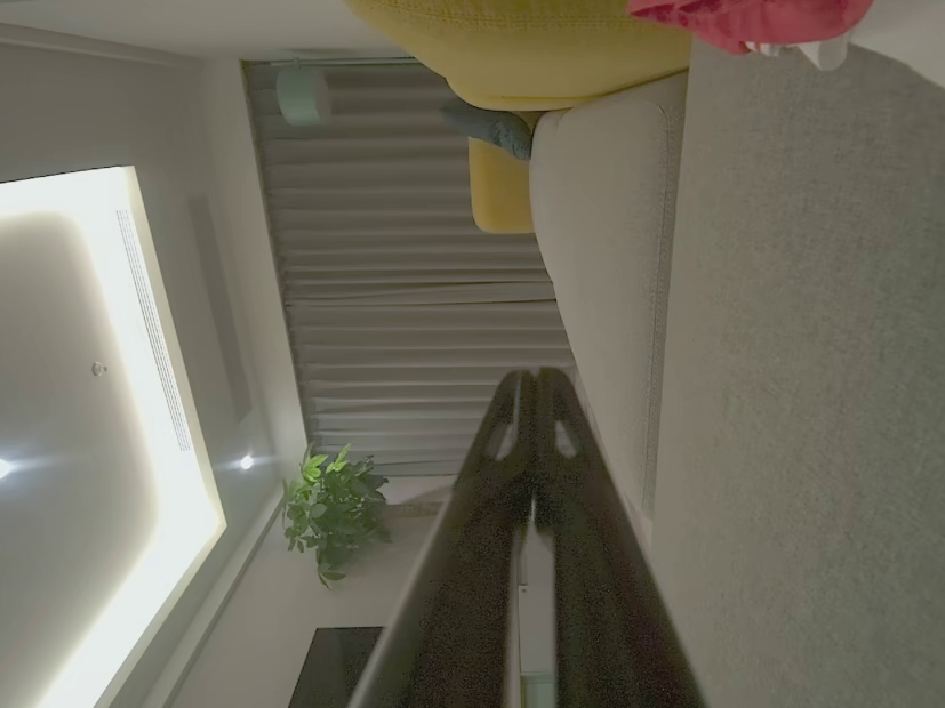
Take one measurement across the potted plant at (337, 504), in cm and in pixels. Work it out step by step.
Real span ≈ 67.2 cm
Edge pixels: (289, 543), (375, 474)
Span in the image = √((375 − 289)² + (543 − 474)²) = 110 px
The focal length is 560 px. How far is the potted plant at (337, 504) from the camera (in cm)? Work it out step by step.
Depth = focal length × real span ÷ span in the image = 560 × 67.2 ÷ 110 = 342.1 cm
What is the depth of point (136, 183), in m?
2.736
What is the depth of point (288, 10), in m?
1.923
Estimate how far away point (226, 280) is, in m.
3.589
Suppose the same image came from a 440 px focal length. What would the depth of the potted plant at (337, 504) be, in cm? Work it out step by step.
Depth = focal length × real span ÷ span in the image = 440 × 67.2 ÷ 110 = 268.8 cm
